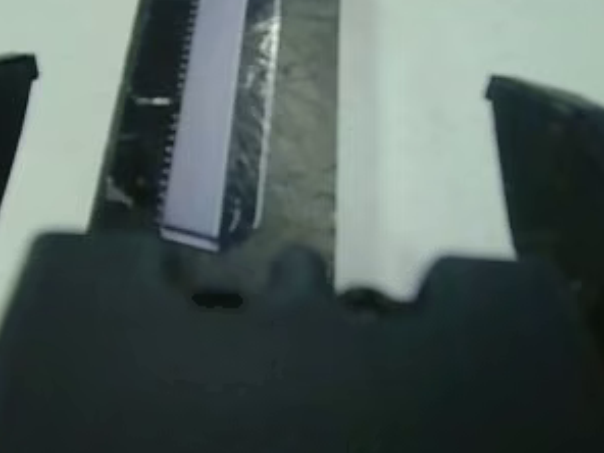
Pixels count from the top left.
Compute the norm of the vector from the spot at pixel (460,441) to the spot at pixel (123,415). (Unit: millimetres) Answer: 25mm
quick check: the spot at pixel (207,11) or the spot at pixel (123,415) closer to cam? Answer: the spot at pixel (123,415)
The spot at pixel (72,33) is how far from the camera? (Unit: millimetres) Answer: 193mm
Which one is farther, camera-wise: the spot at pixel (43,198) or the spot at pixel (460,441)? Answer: the spot at pixel (43,198)
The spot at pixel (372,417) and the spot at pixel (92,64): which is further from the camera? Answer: the spot at pixel (92,64)
